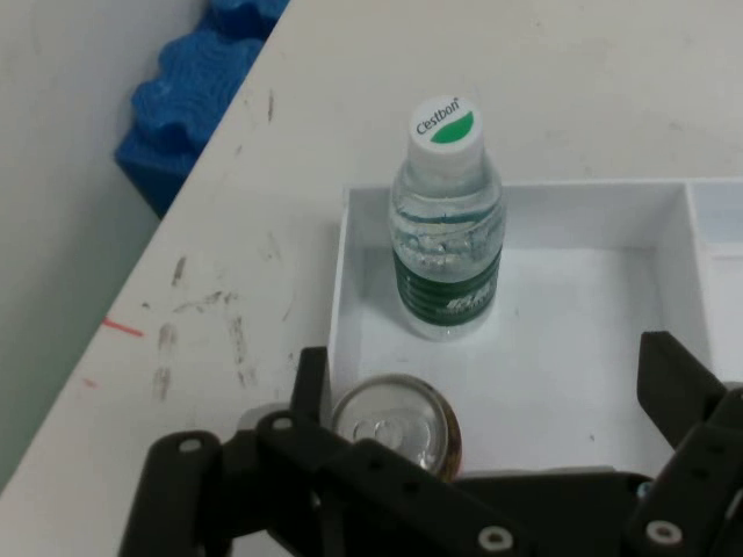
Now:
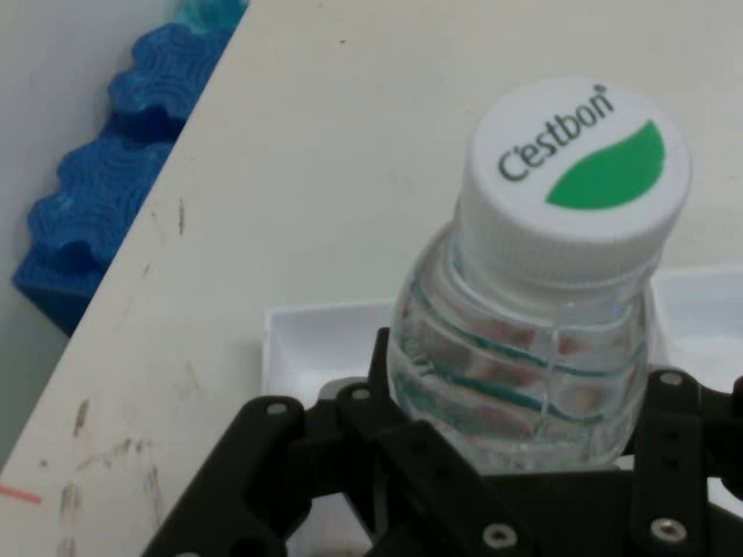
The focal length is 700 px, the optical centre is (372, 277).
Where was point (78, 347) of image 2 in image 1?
[177, 213]
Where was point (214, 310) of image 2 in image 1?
[295, 190]
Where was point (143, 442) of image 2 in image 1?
[231, 295]
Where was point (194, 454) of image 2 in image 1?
[273, 309]
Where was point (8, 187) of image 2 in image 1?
[115, 69]
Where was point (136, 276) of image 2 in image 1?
[229, 155]
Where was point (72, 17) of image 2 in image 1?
out of view
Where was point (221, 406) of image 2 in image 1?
[297, 272]
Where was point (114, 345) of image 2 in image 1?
[208, 213]
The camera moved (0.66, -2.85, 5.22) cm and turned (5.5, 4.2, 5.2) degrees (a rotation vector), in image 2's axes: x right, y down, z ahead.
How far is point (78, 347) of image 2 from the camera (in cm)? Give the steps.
In image 1: (177, 213)
Lens distortion: small
Corrected for the turn = (177, 213) rotated by (-5.5, -4.2, -5.2) degrees = (119, 300)
Disparity in y = 300 - 347 = -47 px
Pixels from centre = 300 - 277 = 23 px
Depth = (focal length × move down - pixels from centre × move ahead) / disparity = (700 × (-2.85) - 23 × 5.22) / (-47) = (-1995 - 120.06) / (-47) = -2115.06 / (-47) = 45.0 cm
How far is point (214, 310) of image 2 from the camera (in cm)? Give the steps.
In image 1: (295, 190)
Lens distortion: small
Corrected for the turn = (295, 190) rotated by (-5.5, -4.2, -5.2) degrees = (239, 267)
Disparity in y = 267 - 310 = -43 px
Pixels from centre = 267 - 277 = -10 px
Depth = (focal length × move down - pixels from centre × move ahead) / disparity = (700 × (-2.85) - (-10) × 5.22) / (-43) = (-1995 - (-52.2)) / (-43) = -1942.8 / (-43) = 45.2 cm
